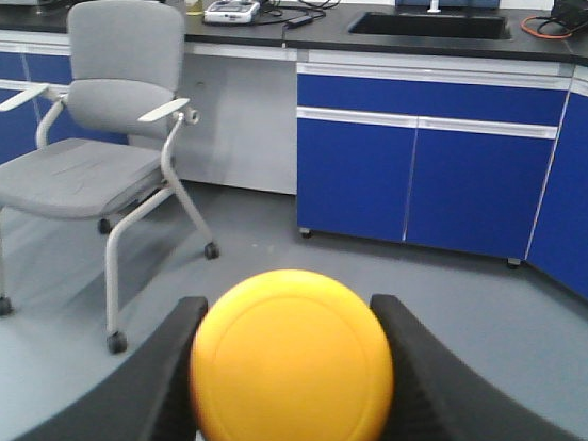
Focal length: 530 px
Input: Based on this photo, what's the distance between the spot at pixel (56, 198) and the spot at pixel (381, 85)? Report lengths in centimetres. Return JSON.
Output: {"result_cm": 100}
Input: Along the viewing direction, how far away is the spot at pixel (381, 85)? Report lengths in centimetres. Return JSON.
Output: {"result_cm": 162}
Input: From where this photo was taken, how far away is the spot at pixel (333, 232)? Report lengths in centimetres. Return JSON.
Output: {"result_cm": 207}
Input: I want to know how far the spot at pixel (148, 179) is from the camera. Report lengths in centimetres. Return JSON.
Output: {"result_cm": 157}
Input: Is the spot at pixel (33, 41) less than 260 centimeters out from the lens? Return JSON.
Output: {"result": true}
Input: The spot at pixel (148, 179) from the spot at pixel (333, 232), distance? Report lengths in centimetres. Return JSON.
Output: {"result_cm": 79}
